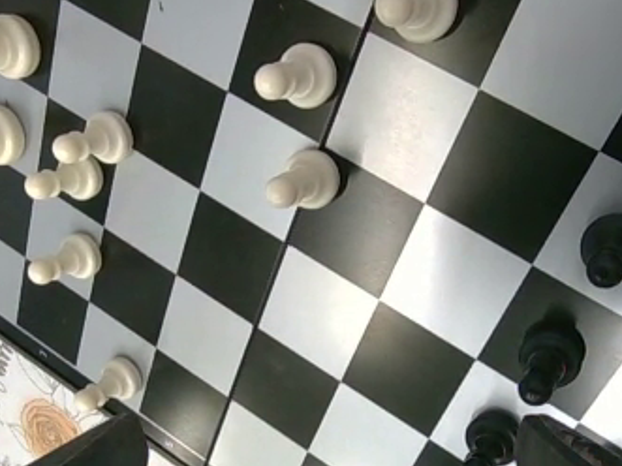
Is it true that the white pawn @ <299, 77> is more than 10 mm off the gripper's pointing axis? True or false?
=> true
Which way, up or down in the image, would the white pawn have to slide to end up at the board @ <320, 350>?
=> down
